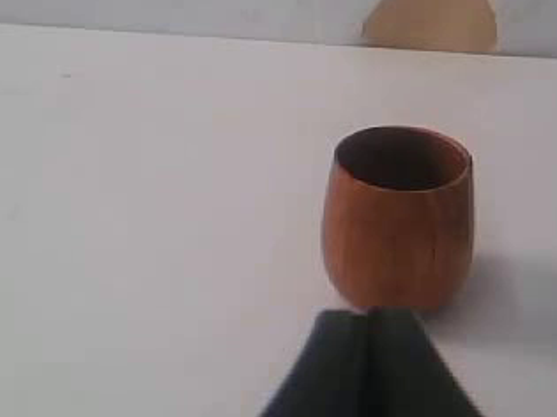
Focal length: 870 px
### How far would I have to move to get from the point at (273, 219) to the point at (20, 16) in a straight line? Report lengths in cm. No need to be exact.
Best guess: 37 cm.

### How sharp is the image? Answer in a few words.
Somewhat soft and blurry.

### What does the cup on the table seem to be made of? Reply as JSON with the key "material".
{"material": "wood"}

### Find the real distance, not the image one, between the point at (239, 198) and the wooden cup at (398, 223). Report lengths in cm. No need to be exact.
They're about 15 cm apart.

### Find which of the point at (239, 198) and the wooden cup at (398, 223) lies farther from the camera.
The point at (239, 198) is deeper.

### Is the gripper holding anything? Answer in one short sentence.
No, the gripper doesn't appear to be holding anything.

